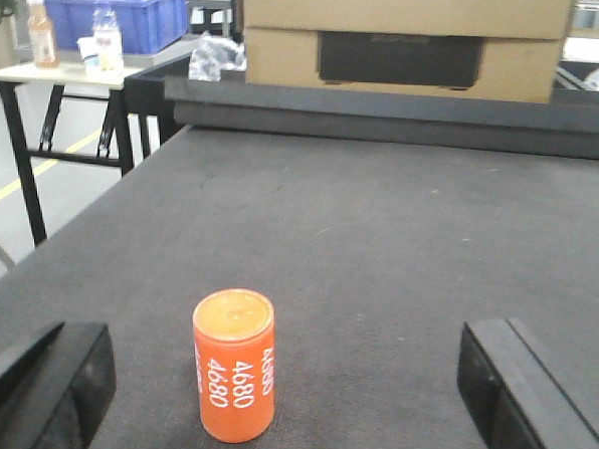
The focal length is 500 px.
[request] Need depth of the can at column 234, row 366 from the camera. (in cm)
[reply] Roughly 27.8cm
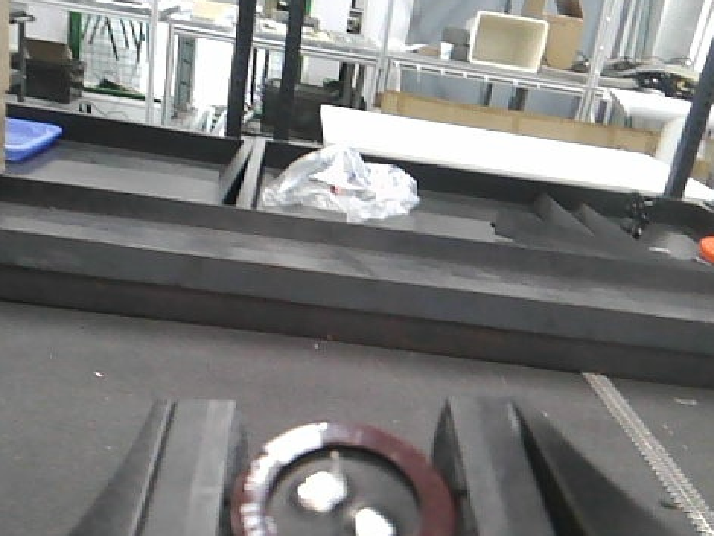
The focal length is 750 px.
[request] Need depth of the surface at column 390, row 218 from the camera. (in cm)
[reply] Roughly 145.3cm
